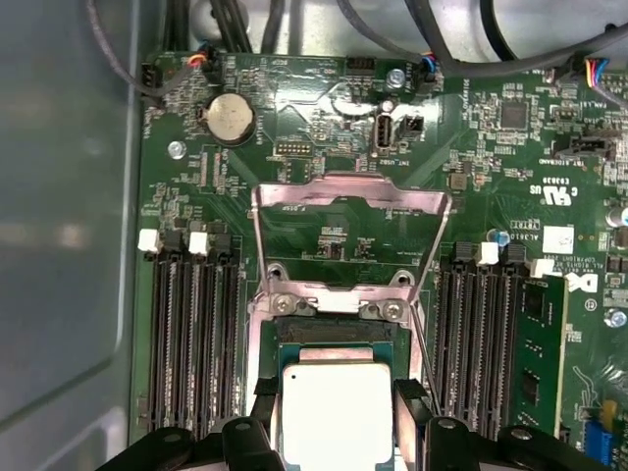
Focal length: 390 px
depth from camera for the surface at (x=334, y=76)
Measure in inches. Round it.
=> 7
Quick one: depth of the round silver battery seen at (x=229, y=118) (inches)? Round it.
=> 6
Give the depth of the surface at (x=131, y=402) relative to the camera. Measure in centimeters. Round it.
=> 17
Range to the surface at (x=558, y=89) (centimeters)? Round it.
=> 17
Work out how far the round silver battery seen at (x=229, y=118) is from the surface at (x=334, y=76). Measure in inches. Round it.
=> 2
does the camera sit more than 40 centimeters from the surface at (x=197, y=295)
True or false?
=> false
